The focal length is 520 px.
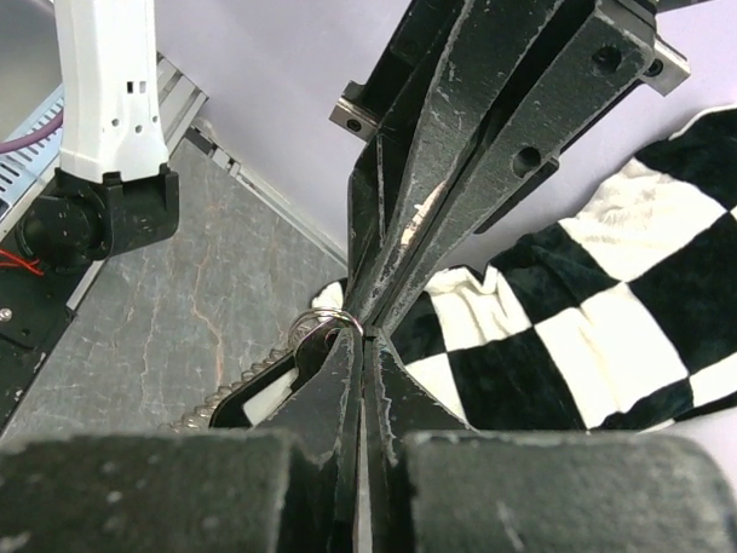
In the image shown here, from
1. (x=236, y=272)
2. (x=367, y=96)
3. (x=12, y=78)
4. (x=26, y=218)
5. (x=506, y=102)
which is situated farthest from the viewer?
(x=236, y=272)

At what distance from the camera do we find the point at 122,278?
52.1cm

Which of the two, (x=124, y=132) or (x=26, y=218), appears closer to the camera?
(x=124, y=132)

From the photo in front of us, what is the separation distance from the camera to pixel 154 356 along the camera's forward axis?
51.8 centimetres

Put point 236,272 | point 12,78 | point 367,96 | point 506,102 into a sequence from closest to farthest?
1. point 506,102
2. point 367,96
3. point 12,78
4. point 236,272

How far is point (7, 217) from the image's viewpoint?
17.98 inches

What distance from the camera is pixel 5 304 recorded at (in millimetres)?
426

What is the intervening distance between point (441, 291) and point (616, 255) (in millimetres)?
230

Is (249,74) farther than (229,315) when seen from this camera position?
Yes

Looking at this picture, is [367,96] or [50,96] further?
[50,96]

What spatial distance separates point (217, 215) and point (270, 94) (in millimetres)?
176

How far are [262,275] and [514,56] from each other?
0.557 meters

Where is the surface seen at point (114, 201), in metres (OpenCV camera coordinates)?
(-0.184, -0.054, 0.378)

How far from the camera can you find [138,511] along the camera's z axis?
0.031 m

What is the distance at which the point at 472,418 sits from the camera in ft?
2.184

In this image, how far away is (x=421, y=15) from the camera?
6.18 inches

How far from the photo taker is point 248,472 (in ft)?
0.106

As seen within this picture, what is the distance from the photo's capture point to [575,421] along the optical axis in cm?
65.4

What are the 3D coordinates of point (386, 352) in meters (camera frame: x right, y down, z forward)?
(0.004, 0.018, 0.123)

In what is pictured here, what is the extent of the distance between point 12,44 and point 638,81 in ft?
1.961

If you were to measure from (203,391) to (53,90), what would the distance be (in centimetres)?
34.7

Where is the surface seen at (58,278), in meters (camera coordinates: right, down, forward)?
(-0.276, 0.002, 0.465)

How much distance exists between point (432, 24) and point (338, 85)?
0.531 m
